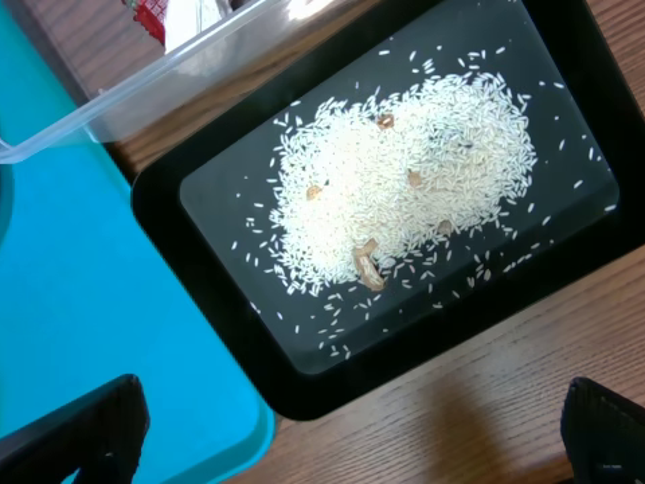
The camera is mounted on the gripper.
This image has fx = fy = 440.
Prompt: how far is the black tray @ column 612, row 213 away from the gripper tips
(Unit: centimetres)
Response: Approximately 25.4cm

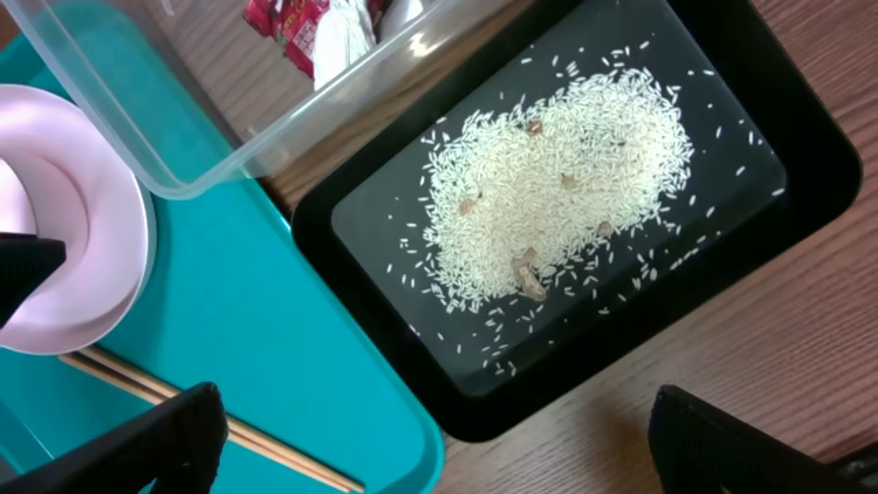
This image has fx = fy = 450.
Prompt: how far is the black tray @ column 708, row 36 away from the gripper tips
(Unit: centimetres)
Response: Approximately 27.6cm

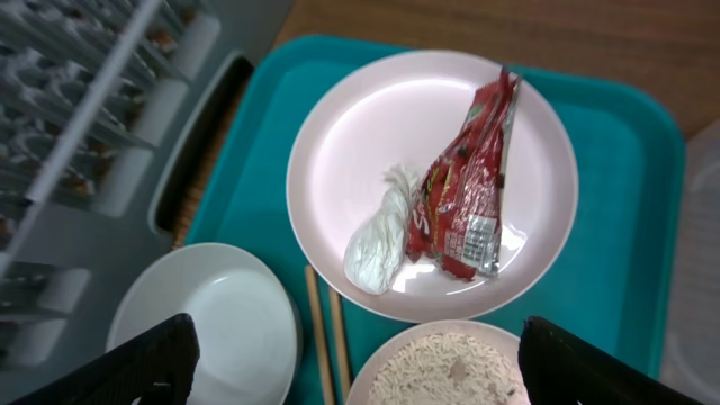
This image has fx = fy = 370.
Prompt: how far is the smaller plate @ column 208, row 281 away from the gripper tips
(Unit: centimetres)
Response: Approximately 19.8cm

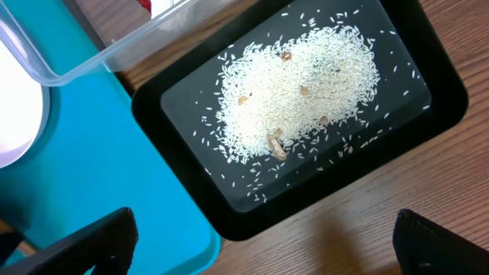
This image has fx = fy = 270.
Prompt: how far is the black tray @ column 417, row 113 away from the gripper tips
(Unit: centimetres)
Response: Approximately 25.1cm

